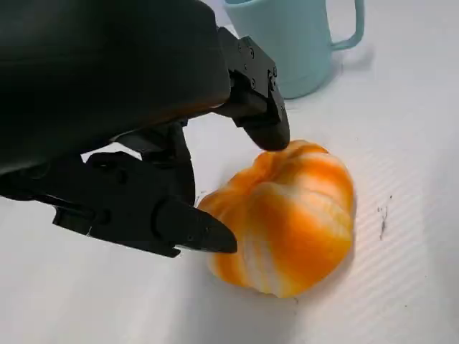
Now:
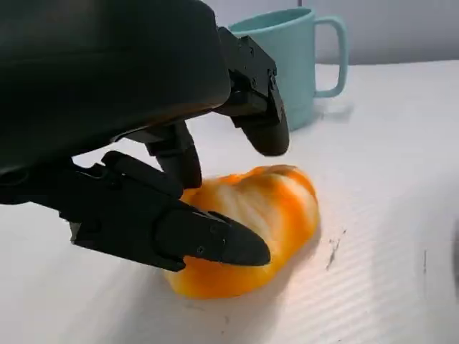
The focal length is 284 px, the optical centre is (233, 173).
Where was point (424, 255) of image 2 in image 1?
out of view
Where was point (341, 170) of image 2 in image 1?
[374, 130]
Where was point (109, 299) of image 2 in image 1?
[185, 297]
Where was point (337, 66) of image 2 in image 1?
[345, 2]
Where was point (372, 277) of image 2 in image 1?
[427, 240]
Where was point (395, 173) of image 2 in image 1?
[432, 123]
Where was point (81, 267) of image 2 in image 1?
[149, 271]
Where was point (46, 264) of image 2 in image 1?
[117, 272]
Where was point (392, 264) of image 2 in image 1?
[445, 224]
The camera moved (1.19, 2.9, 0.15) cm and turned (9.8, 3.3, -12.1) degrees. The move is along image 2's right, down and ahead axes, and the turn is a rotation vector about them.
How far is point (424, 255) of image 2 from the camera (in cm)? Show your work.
Match in image 1: out of view, so can't triangulate
Depth by eye ≈ 15.2 cm
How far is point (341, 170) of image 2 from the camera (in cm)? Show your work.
Match in image 1: (374, 130)
Lens distortion: small
With the camera's turn undone = (374, 130) rotated by (-9.8, -3.3, 12.1) degrees = (355, 207)
Shift in y = 207 - 170 = 37 px
Pixels from centre = 207 - 173 = 34 px
Depth = (focal length * move down - pixels from centre * move ahead) / shift = (284 * 2.9 - 34 * 0.15) / 37 = (823.6 - 5.1) / 37 = 818.5 / 37 = 22.1 cm
